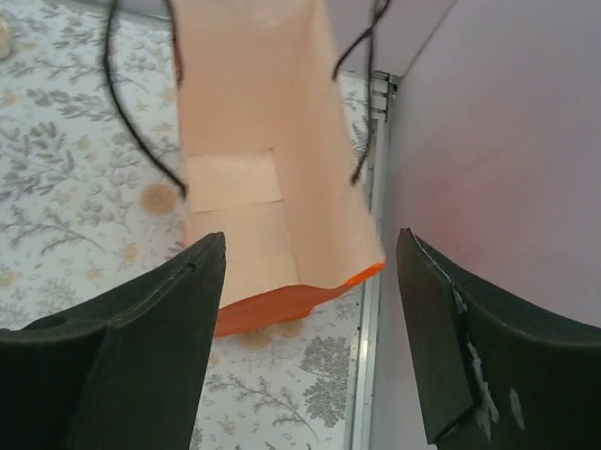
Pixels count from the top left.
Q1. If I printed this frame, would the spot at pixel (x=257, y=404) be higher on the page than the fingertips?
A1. No.

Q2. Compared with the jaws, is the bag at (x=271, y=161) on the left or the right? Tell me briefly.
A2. Left, I think.

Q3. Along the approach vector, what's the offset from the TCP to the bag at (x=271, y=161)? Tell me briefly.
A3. 296 millimeters.

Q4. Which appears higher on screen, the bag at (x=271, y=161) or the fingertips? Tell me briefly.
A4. In the frame, the bag at (x=271, y=161) appears higher than the fingertips.

